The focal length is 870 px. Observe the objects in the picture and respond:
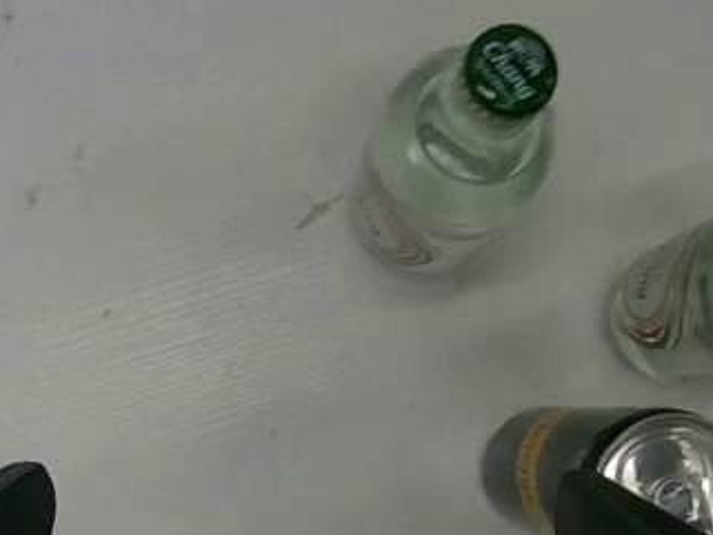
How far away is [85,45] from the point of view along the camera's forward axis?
417 millimetres

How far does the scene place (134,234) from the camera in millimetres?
402

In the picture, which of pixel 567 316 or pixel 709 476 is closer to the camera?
pixel 709 476

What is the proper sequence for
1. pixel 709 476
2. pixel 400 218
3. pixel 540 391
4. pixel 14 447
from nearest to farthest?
pixel 709 476
pixel 400 218
pixel 14 447
pixel 540 391

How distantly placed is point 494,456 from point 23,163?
25.1 cm

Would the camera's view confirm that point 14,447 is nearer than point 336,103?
Yes

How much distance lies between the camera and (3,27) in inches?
16.32

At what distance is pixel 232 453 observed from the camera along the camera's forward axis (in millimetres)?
386

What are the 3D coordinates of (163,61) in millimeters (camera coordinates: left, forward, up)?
(90, 419, 95)

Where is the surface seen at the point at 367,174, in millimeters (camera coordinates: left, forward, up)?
(-4, 338, 35)

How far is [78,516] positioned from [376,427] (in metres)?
0.14

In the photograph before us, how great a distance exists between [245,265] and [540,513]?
0.591ft

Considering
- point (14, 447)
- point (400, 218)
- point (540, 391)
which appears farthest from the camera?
point (540, 391)

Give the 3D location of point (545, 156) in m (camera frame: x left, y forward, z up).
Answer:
(-0.063, 0.297, 0.036)

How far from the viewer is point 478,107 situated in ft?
0.83

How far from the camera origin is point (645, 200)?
428 millimetres

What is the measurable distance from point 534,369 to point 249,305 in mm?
136

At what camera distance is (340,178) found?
0.42 metres

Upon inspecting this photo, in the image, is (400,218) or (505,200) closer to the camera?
(505,200)

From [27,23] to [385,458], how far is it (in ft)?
0.86

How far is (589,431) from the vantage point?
275mm

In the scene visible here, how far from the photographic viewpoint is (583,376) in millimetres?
408

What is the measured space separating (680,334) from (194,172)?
224 millimetres
